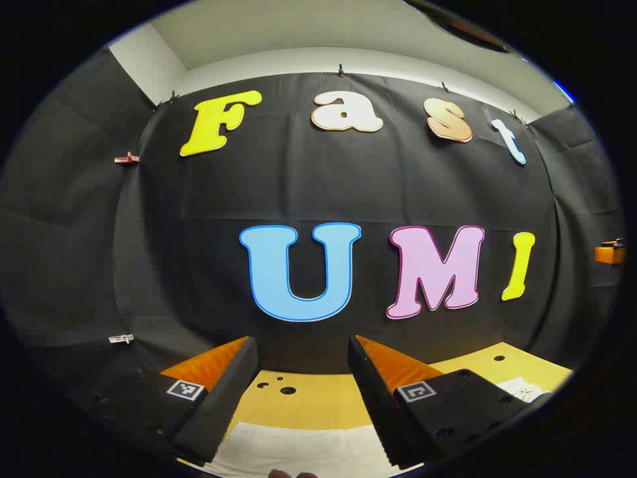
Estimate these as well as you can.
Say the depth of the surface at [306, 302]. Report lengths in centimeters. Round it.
I'd say 51 centimeters.
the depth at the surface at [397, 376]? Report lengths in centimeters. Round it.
8 centimeters, roughly.
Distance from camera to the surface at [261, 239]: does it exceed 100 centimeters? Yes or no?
no
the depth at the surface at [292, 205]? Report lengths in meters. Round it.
It's roughly 0.50 meters from the lens.
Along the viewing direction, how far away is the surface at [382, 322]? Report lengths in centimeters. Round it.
It's roughly 52 centimeters from the lens.
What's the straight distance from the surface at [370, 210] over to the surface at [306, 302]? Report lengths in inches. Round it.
~12 inches
